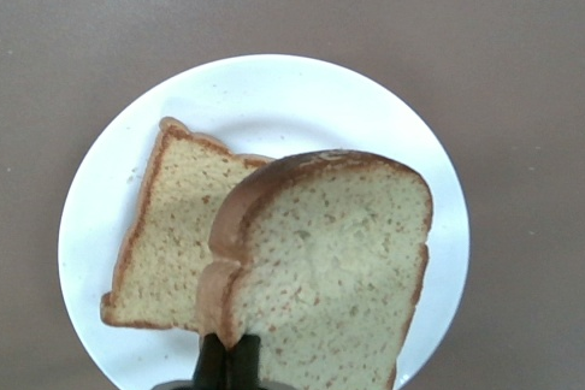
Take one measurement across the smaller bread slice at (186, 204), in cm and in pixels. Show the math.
True span ≈ 11.1 cm
Edges: (134, 326), (215, 139)
Apparent span = √((215 - 134)² + (326 - 139)²) = 204 px
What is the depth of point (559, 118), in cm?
28.0
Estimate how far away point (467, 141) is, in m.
0.279
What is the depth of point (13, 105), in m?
0.257
